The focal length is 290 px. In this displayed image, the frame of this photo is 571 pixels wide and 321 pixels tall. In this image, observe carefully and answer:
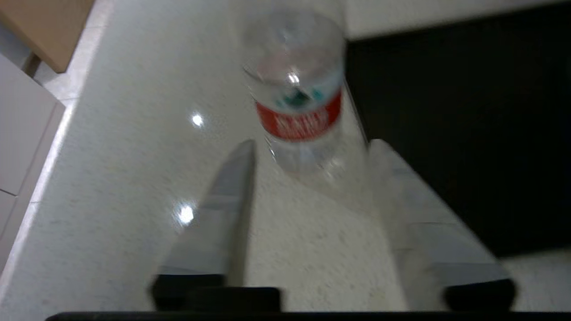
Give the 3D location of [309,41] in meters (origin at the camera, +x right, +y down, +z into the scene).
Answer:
(0.012, -0.068, 0.161)

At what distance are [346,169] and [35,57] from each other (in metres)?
2.21

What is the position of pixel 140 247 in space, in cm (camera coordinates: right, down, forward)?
(-13.2, 7.5, 25.8)

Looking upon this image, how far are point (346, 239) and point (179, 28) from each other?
0.39m

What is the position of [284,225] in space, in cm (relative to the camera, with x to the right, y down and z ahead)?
(-0.2, 5.5, 25.7)

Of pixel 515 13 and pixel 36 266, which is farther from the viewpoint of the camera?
pixel 515 13

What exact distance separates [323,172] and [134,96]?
258 mm

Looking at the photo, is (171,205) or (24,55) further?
(24,55)

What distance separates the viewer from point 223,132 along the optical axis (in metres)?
0.32

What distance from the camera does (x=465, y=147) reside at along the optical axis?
271mm

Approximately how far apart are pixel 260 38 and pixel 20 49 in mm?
2159

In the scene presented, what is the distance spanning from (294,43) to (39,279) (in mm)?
294

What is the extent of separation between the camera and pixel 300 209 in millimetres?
263

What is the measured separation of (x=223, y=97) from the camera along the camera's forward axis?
344mm

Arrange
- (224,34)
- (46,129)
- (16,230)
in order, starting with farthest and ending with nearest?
(46,129) → (16,230) → (224,34)

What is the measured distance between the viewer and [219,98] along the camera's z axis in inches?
13.55

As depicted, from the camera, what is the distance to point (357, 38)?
362mm

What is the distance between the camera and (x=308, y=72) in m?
0.17

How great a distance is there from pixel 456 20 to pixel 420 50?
72 millimetres

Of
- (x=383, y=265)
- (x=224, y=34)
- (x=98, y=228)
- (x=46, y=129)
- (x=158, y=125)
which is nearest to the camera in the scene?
(x=383, y=265)

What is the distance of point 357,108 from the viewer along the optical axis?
0.30 m

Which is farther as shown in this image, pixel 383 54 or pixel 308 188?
pixel 383 54

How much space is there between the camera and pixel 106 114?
347 millimetres
